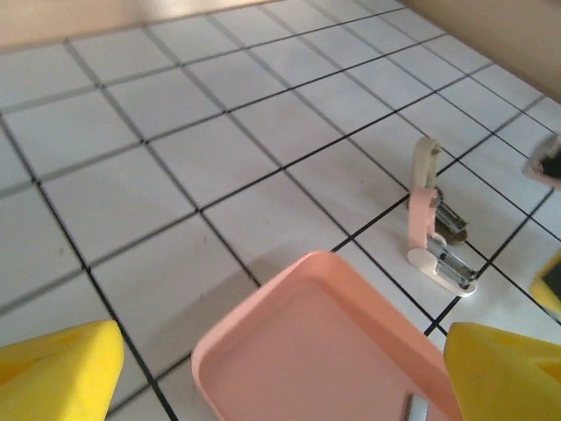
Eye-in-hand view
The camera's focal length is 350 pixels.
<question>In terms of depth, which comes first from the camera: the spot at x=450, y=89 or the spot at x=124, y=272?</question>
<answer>spot at x=124, y=272</answer>
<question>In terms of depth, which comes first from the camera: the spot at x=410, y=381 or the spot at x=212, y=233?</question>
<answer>spot at x=410, y=381</answer>
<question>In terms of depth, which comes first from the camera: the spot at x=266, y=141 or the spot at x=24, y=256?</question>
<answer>spot at x=24, y=256</answer>
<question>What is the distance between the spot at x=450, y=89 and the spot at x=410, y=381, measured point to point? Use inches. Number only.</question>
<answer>17.2</answer>
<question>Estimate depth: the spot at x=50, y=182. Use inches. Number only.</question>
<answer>11.8</answer>
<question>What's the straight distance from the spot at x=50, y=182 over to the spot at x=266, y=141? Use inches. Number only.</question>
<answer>8.2</answer>
